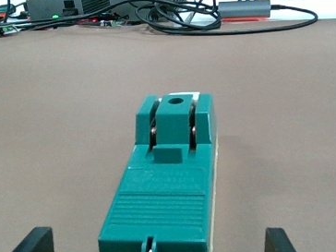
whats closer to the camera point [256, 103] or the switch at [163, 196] the switch at [163, 196]
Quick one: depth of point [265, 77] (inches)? 14.2 inches
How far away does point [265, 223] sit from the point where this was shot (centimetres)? 17.8 centimetres
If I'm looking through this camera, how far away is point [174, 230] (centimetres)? 14.0 centimetres
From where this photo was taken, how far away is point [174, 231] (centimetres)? 14.0 centimetres
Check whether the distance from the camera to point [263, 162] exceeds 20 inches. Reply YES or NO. NO
